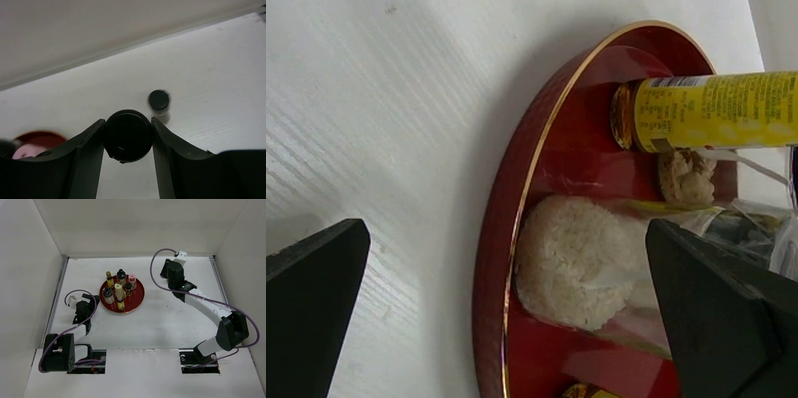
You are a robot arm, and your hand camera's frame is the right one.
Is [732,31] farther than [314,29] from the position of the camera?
Yes

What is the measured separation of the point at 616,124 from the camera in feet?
0.917

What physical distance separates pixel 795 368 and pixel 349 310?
11.4cm

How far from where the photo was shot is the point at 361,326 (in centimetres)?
17.0

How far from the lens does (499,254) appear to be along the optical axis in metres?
0.196

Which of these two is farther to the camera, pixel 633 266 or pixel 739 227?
pixel 633 266

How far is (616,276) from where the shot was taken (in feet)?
0.751

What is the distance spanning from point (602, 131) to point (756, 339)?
211 mm

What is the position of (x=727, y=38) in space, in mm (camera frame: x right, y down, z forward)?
(182, -150, 443)

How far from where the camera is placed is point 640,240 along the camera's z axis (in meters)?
0.235

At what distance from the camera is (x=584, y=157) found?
0.875 ft

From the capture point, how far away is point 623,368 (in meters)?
0.318

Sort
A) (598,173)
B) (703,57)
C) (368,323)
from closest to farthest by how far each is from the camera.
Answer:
(368,323), (598,173), (703,57)

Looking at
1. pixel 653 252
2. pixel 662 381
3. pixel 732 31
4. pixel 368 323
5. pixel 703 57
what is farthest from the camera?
pixel 732 31

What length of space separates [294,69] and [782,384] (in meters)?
0.149

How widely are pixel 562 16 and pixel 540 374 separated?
0.609ft

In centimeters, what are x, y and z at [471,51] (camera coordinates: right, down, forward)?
(-2.6, -6.3, 20.0)

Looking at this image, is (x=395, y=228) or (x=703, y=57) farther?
(x=703, y=57)

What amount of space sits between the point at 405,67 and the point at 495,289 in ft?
0.307

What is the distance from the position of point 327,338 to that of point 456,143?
9.7cm

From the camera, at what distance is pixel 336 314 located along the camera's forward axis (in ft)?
0.428

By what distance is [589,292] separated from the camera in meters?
0.223

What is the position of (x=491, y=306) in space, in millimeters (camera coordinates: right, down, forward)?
(-16, 44, 197)
